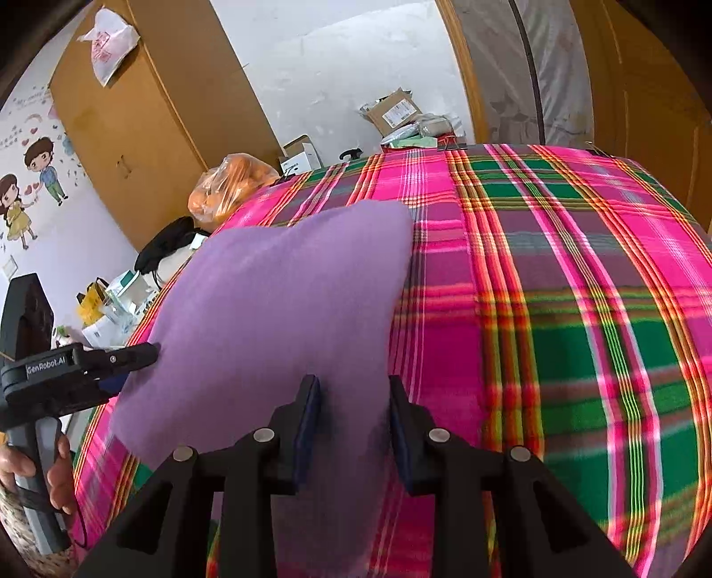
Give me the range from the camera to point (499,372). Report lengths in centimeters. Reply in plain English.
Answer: The estimated depth of point (499,372) from the camera is 12.1 cm.
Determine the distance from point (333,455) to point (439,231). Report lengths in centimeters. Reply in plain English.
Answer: distance from point (333,455) to point (439,231) is roughly 18.6 cm
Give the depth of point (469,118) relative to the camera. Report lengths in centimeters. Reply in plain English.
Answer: The estimated depth of point (469,118) from the camera is 90.6 cm.
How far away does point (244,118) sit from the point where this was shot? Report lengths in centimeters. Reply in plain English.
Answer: Relative to the camera, point (244,118) sits at a depth of 94.0 cm.
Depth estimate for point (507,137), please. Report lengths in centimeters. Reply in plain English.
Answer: Looking through the camera, point (507,137) is about 109.5 cm away.
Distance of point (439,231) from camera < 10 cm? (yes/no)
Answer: No
